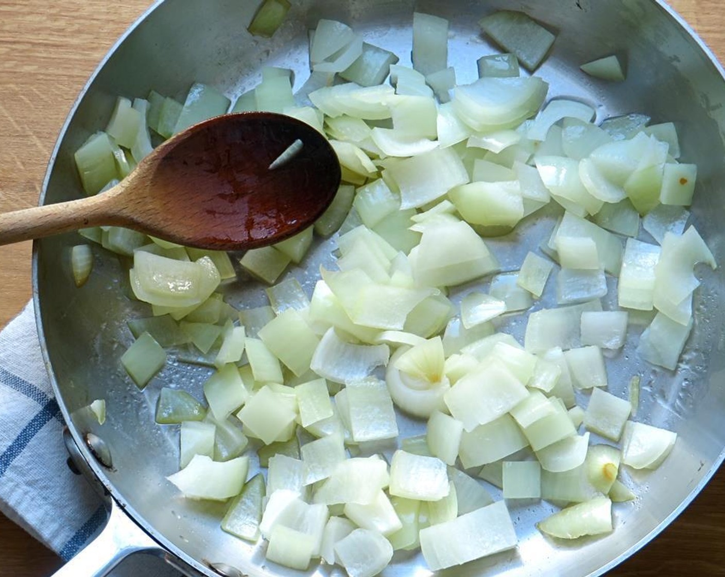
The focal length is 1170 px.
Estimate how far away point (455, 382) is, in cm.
48.8
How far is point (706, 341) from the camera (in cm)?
50.1
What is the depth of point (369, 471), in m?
0.47
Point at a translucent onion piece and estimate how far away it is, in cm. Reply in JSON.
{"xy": [468, 537], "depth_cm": 47.3}
